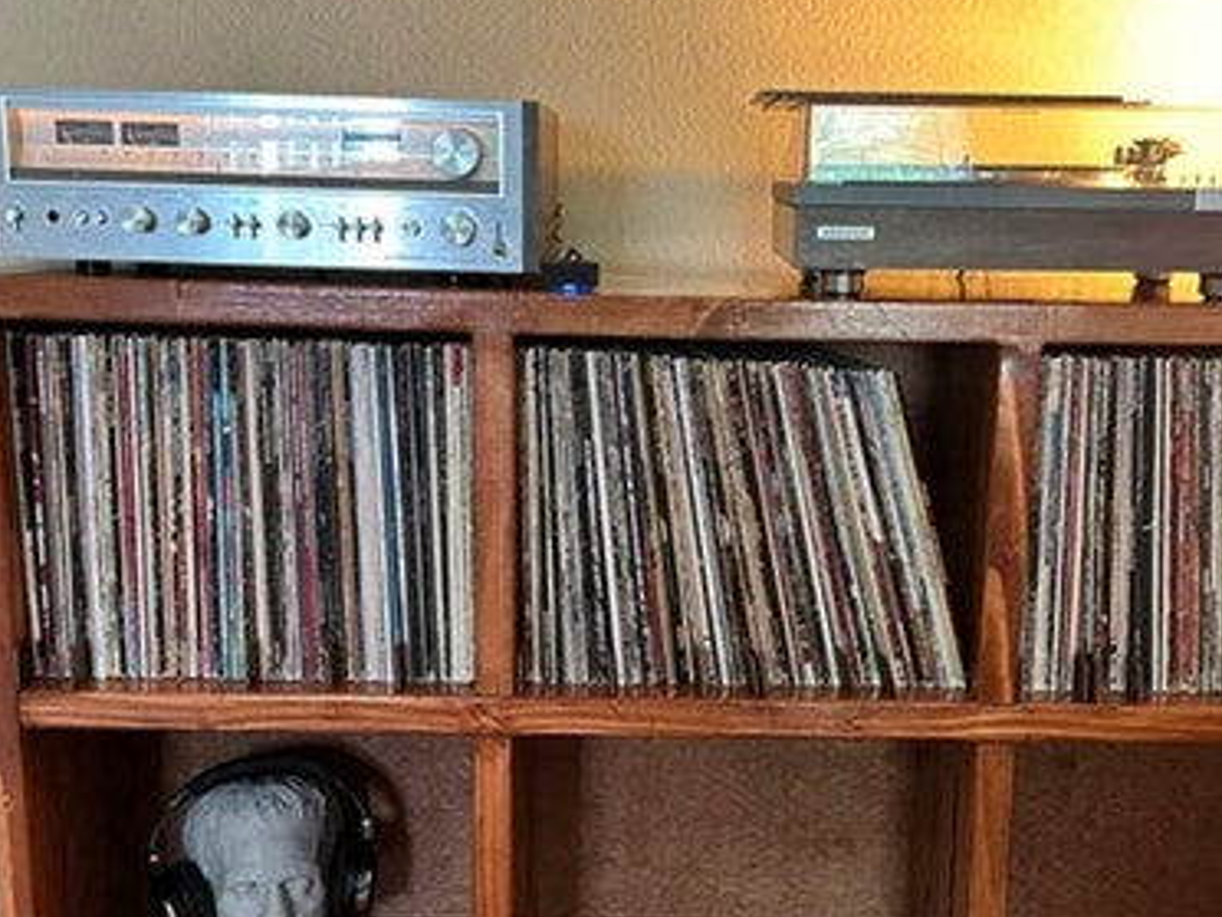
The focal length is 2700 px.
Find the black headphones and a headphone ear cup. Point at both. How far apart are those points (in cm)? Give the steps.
Black headphones: at (195, 889), depth ≈ 229.6 cm
Headphone ear cup: at (353, 875), depth ≈ 237.0 cm
Offset across the image ≈ 12.4 cm
Depth offset = 237.0 - 229.6 = 7.4 cm
Total distance = sqrt(offset across the image^2 + depth offset^2) = sqrt(12.4^2 + 7.4^2) = 14.4 cm
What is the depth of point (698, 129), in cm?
234.3
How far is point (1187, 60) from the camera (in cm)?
234.1
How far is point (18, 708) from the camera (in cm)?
210.3
